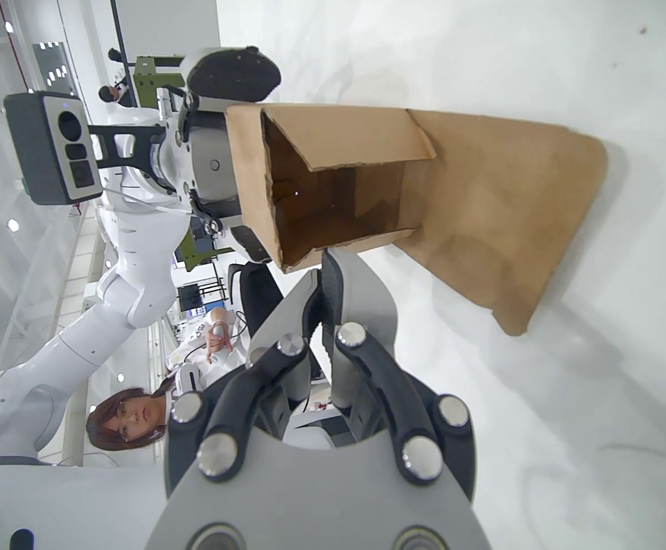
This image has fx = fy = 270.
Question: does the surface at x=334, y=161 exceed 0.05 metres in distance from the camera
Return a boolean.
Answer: True

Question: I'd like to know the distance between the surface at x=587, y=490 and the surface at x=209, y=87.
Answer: 0.283 metres.

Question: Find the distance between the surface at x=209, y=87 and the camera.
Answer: 0.154 metres.

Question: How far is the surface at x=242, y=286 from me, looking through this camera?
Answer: 0.724 metres.

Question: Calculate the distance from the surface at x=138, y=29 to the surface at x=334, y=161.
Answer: 1.717 metres.

